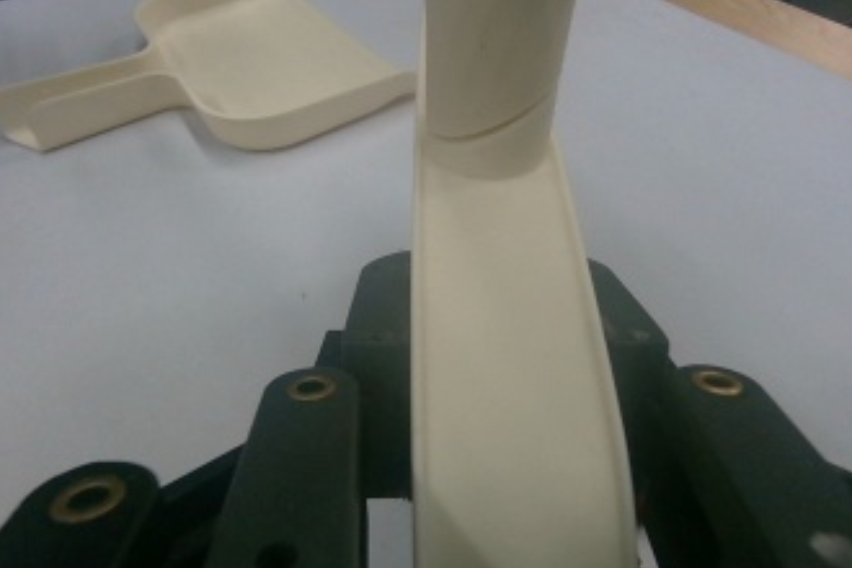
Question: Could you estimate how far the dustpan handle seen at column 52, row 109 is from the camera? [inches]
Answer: Roughly 10.1 inches from the viewpoint.

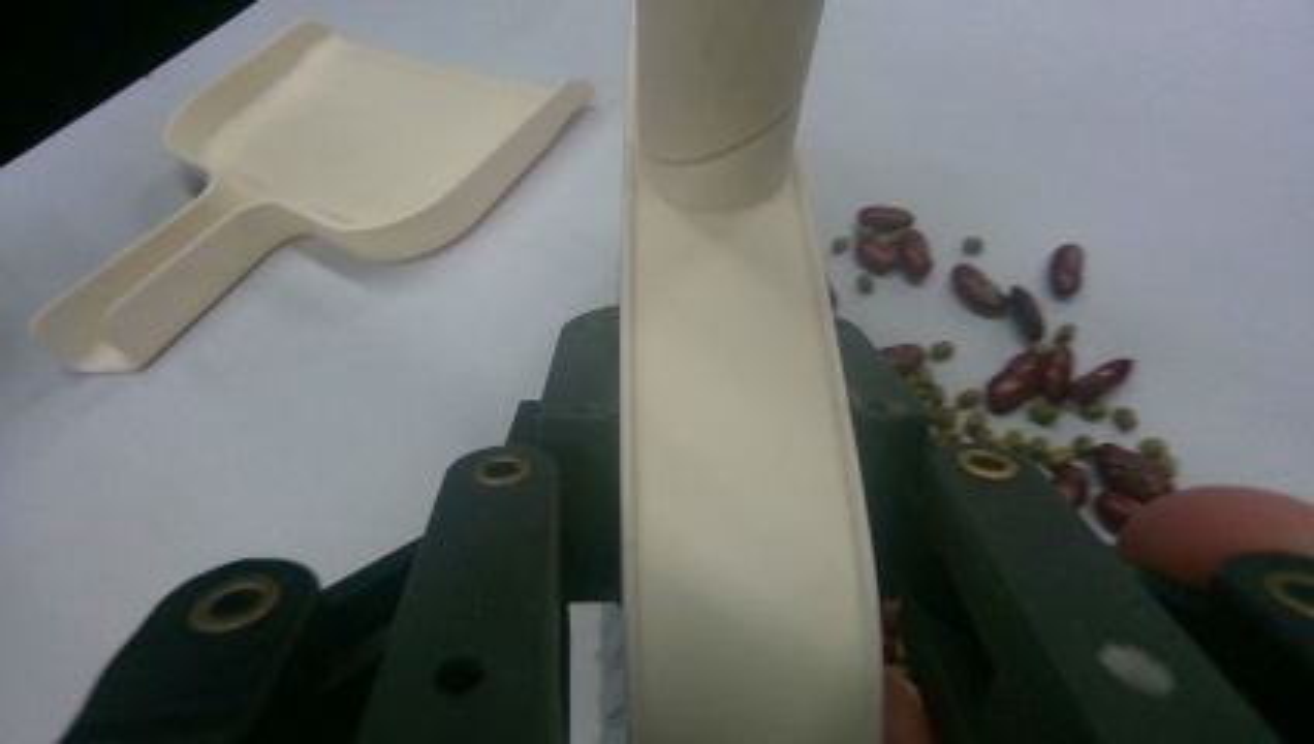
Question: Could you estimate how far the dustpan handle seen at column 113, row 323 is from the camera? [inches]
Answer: Roughly 8.4 inches from the viewpoint.

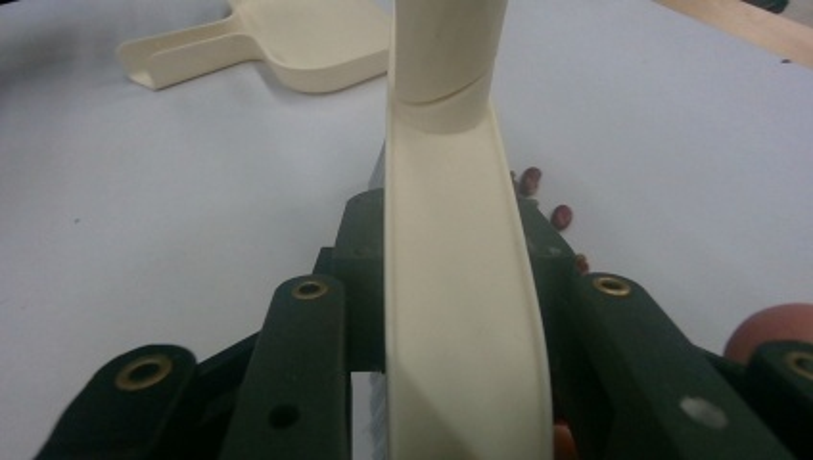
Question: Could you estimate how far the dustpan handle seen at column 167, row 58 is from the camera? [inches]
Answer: Roughly 10.2 inches from the viewpoint.

